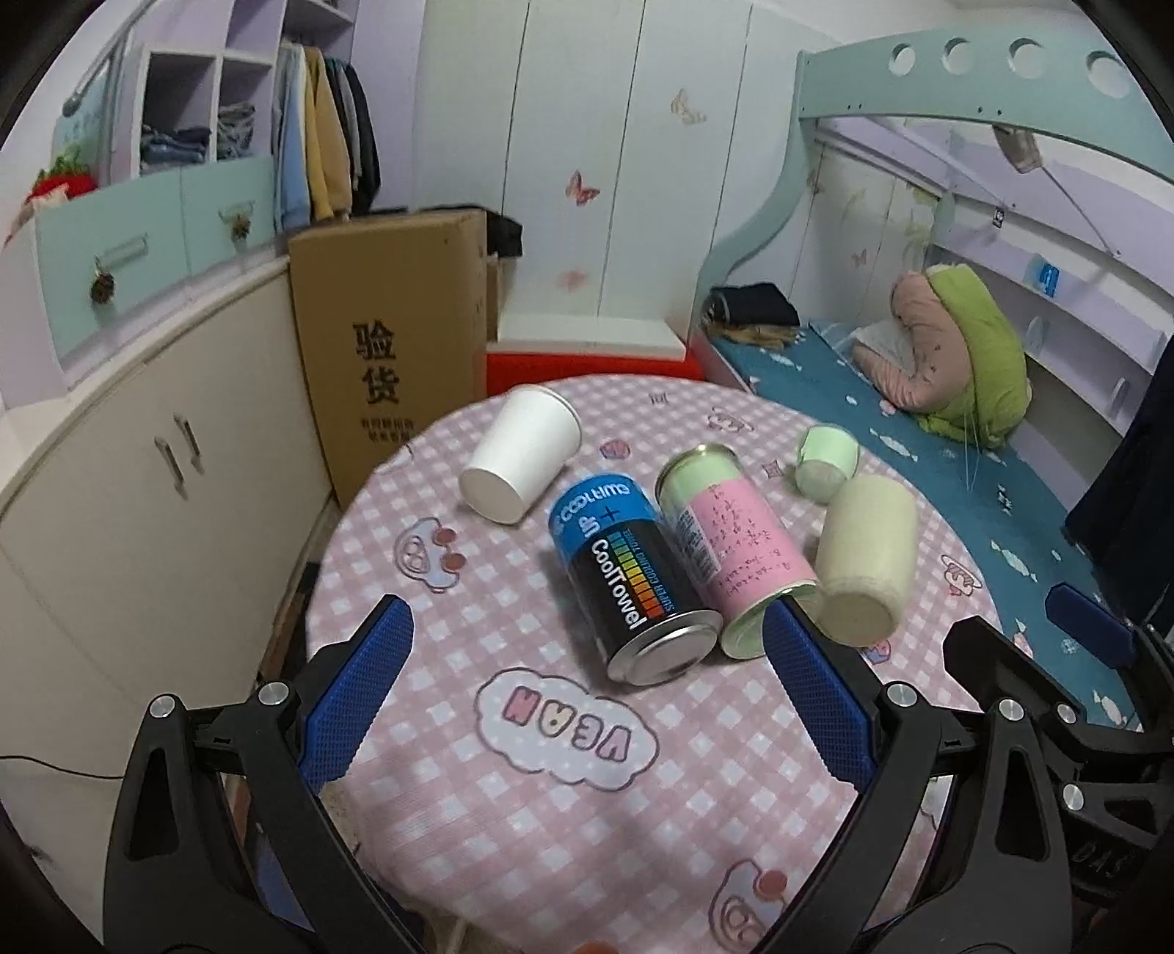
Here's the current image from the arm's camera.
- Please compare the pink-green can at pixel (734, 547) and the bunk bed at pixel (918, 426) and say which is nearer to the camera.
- The pink-green can
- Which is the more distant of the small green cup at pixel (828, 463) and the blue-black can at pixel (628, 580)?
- The small green cup
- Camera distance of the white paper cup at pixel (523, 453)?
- 30.8 cm
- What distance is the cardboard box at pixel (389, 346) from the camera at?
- 95.7 cm
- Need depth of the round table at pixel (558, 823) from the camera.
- 16.3 cm
